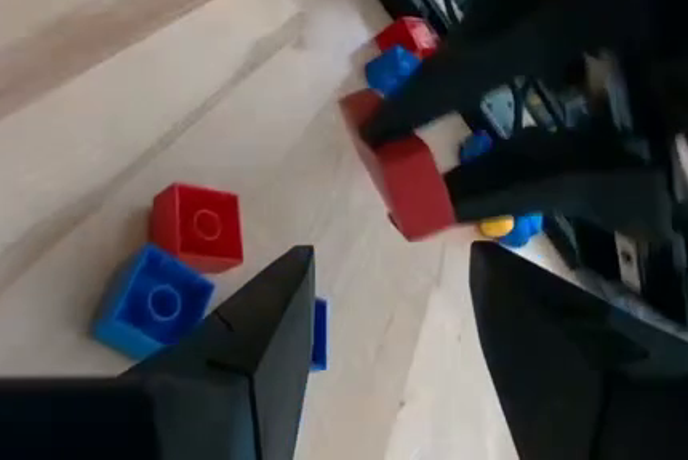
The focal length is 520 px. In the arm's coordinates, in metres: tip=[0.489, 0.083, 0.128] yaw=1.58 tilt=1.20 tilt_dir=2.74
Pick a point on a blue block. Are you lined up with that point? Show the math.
Blue block: at (157, 298)
Spot straight below the gripper: (103, 386)
Error right in the image ≈ 0.004 m
Error up in the image ≈ 0.028 m
Image right, in the arm's axes = (cos(yaw), sin(yaw)) = (cos(1.58), sin(1.58)) = (-0.009, 1.000)
Image up, in the arm's axes = (-sin(yaw), cos(yaw)) = (-1.000, -0.009)
Move = error right × image right + error up × image up = 0.004 × (-0.009, 1.000) + 0.028 × (-1.000, -0.009) = (-0.028, 0.004) m
Target = tip + move = (0.489, 0.083) + (-0.028, 0.004) = (0.461, 0.087) m
Length of the move = √((-0.028)² + 0.004²) = 0.028 m
Lined up (within 0.02 m)? 0.028 ≥ 0.02, so no
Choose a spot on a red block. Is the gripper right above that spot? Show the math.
Red block: at (196, 212)
Spot straight below the gripper: (103, 386)
Error right in the image ≈ 0.010 m
Error up in the image ≈ 0.067 m
Image right, in the arm's axes = (cos(yaw), sin(yaw)) = (cos(1.58), sin(1.58)) = (-0.009, 1.000)
Image up, in the arm's axes = (-sin(yaw), cos(yaw)) = (-1.000, -0.009)
Move = error right × image right + error up × image up = 0.010 × (-0.009, 1.000) + 0.067 × (-1.000, -0.009) = (-0.067, 0.009) m
Target = tip + move = (0.489, 0.083) + (-0.067, 0.009) = (0.422, 0.092) m
Length of the move = √((-0.067)² + 0.009²) = 0.068 m
Lined up (within 0.02 m)? 0.068 ≥ 0.02, so no
